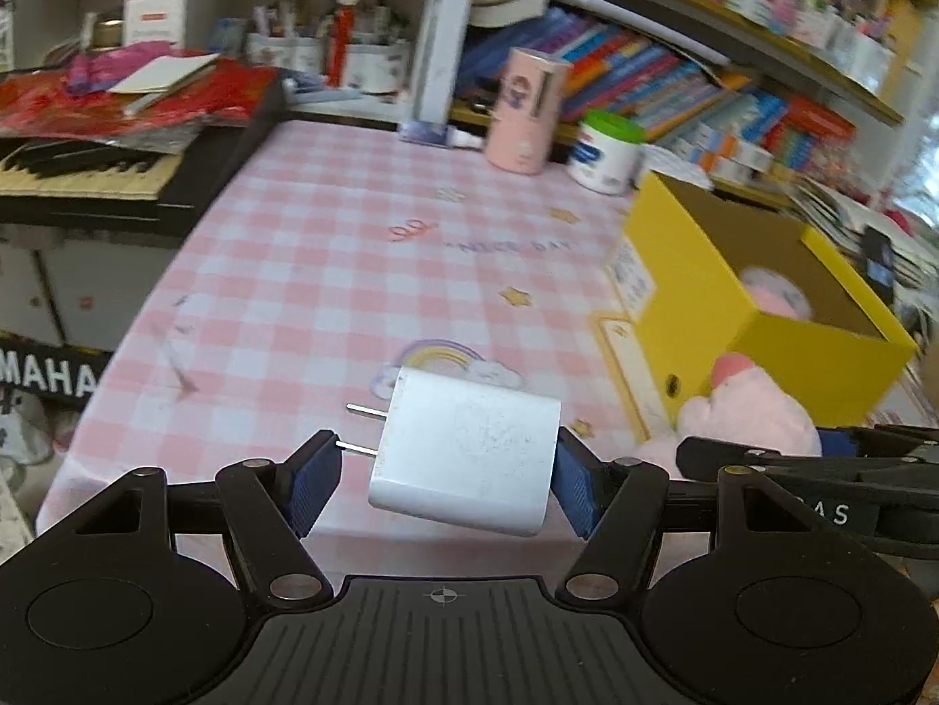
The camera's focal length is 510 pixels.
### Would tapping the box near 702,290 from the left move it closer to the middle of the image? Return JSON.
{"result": "no"}

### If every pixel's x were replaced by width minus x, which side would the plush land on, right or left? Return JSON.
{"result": "left"}

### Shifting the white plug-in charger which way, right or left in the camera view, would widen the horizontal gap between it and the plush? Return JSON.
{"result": "left"}

